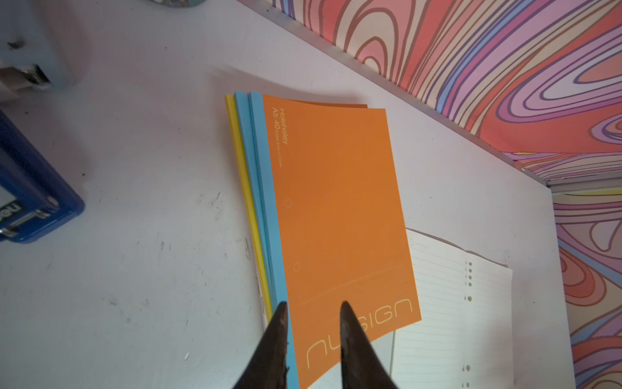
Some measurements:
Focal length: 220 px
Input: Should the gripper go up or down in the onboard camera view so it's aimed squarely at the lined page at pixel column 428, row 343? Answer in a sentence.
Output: Go down.
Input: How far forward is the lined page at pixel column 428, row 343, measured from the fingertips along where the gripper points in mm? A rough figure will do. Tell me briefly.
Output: 99 mm ahead.
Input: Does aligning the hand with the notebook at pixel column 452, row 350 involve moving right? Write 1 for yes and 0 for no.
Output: 1
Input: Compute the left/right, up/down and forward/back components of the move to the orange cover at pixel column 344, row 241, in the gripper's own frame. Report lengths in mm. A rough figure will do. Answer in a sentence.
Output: Shift 30 mm to the right, 41 mm down and 98 mm forward.
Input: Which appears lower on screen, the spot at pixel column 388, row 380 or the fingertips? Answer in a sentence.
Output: In the frame, the spot at pixel column 388, row 380 appears lower than the fingertips.
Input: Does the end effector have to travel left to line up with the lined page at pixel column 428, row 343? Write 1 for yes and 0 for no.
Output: 0
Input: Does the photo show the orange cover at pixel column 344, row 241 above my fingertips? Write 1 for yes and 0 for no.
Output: 1.
